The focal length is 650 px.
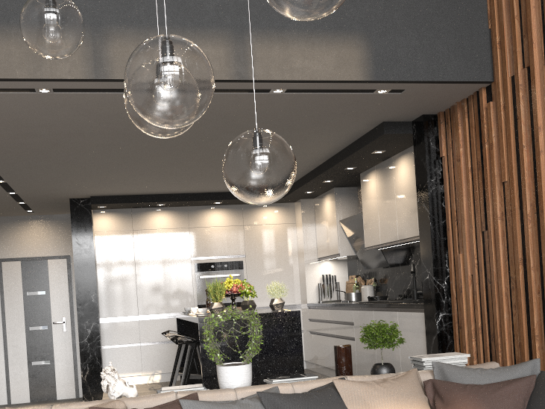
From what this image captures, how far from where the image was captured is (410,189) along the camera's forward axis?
6.00 meters

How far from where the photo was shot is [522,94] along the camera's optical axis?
427 cm

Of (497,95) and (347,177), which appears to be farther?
(347,177)

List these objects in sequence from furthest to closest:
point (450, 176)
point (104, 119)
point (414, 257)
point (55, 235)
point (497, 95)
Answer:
point (55, 235)
point (414, 257)
point (450, 176)
point (104, 119)
point (497, 95)

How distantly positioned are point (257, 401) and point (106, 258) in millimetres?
5545

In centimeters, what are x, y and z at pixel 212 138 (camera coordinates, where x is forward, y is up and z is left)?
(560, 54, 51)

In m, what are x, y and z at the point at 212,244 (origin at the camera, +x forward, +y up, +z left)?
(8.76, -0.54, 0.80)

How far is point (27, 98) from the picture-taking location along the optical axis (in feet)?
13.9

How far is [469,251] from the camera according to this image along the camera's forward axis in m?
4.88

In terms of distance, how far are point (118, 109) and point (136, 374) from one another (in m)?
4.70

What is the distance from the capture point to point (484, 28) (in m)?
4.62

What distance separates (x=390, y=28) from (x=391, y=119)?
1.07m

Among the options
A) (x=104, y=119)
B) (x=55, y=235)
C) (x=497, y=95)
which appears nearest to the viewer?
(x=497, y=95)

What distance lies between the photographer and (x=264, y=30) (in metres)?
4.26

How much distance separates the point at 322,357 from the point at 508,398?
193 inches

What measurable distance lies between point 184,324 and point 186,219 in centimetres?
166

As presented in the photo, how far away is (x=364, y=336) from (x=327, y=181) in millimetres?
3596

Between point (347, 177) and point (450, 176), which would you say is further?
point (347, 177)

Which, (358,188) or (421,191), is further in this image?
(358,188)

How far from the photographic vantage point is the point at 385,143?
19.0 ft

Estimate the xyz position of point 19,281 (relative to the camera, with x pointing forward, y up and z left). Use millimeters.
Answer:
(9102, -1073, 3570)

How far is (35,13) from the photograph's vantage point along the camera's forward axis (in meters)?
1.95

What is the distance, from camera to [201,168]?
268 inches
